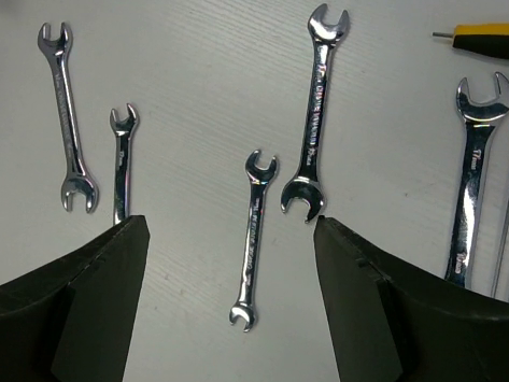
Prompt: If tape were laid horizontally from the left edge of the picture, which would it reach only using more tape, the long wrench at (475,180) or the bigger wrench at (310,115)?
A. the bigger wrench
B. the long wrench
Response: B

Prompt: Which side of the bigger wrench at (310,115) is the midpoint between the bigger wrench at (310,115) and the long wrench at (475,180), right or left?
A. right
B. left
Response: A

